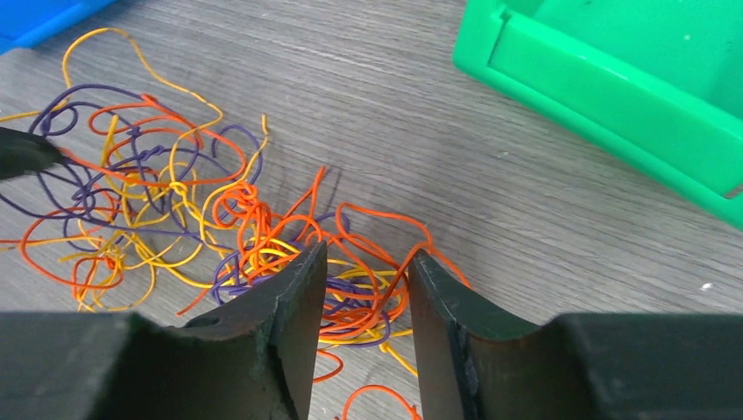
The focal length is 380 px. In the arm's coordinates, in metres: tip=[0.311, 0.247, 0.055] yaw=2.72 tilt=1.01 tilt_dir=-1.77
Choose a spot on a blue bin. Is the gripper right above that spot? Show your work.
Blue bin: at (34, 19)
Going straight down, the gripper lands at: (394, 252)
Gap right in the image ≈ -0.224 m
Gap up in the image ≈ 0.144 m
Image right, in the arm's axes = (cos(yaw), sin(yaw)) = (cos(2.72), sin(2.72)) = (-0.912, 0.409)
Image up, in the arm's axes = (-sin(yaw), cos(yaw)) = (-0.409, -0.912)
Move = gap right × image right + gap up × image up = -0.224 × (-0.912, 0.409) + 0.144 × (-0.409, -0.912) = (0.145, -0.223) m
Target = tip + move = (0.311, 0.247) + (0.145, -0.223) = (0.456, 0.024) m
Length of the move = √(0.145² + (-0.223)²) = 0.266 m
Lined up (within 0.02 m)? 0.266 ≥ 0.02, so no
